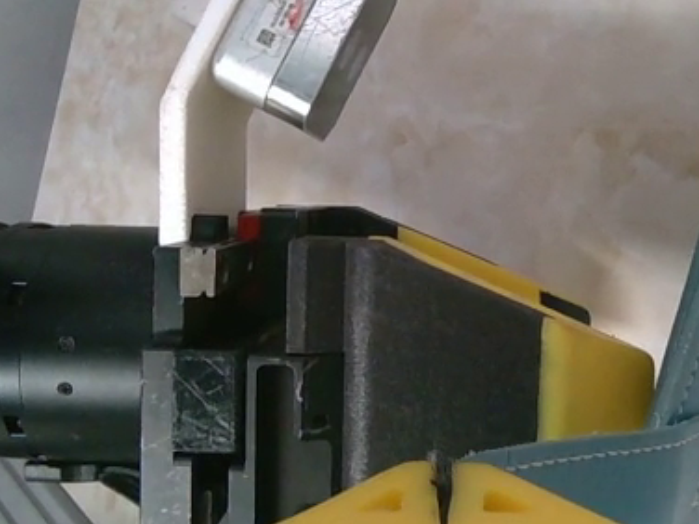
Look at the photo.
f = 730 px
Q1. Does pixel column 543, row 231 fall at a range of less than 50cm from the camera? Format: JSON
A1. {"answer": true}

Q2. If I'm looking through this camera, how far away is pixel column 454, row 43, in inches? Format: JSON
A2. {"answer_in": 11.0}

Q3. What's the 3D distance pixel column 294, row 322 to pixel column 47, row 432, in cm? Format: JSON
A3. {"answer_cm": 7.2}

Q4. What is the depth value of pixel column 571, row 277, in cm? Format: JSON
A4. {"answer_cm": 23.4}

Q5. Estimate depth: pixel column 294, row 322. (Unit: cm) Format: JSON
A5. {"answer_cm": 12.9}

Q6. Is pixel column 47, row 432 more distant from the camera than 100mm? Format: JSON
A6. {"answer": true}

